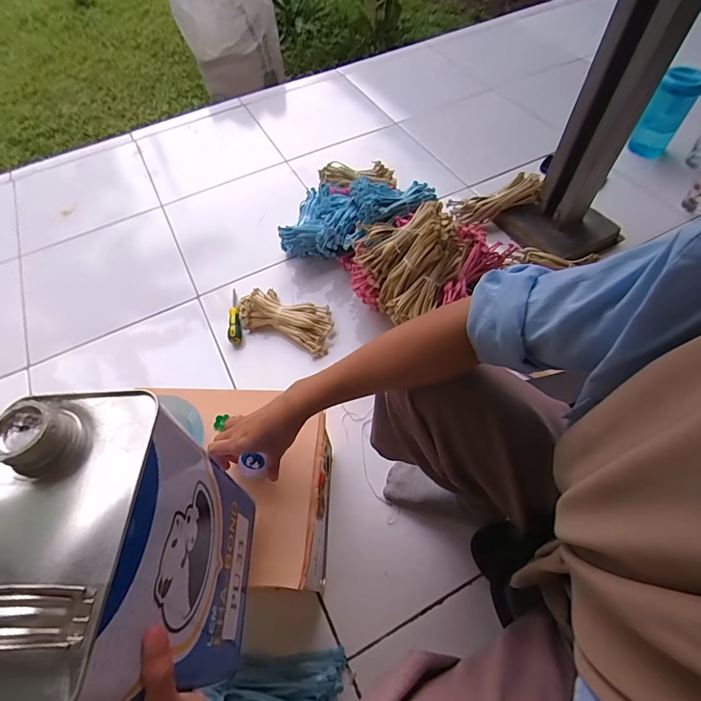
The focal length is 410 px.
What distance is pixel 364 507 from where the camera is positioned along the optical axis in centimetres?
70.4

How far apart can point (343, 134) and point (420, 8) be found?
1.203m

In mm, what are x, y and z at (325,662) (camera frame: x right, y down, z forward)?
(-37, 454, 594)

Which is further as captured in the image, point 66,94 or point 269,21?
point 66,94

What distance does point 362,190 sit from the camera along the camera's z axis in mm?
861

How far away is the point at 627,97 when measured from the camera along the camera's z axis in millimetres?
696

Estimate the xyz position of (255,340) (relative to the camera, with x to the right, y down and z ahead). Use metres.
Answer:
(-0.211, -0.022, 0.906)

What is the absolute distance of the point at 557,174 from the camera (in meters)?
0.897

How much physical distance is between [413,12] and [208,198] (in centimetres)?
183.9

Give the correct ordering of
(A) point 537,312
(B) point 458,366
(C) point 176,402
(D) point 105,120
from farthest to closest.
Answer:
(D) point 105,120 → (C) point 176,402 → (B) point 458,366 → (A) point 537,312

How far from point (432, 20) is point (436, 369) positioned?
2.586m

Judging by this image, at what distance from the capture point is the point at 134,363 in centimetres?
100.9

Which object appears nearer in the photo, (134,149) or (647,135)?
(647,135)

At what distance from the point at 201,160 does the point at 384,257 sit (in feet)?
3.193

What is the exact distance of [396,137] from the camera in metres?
1.291

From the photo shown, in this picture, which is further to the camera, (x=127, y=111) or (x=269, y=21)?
(x=127, y=111)

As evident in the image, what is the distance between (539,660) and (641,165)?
3.857 feet

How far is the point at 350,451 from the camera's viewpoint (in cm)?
76.1

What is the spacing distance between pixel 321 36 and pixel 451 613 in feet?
7.343

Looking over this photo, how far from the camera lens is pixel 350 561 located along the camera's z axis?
2.180 feet

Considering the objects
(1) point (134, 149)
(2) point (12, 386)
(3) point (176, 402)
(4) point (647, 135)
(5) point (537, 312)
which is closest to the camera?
(5) point (537, 312)

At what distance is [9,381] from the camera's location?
0.902 m

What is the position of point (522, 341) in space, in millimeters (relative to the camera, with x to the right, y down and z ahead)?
(130, -7, 308)
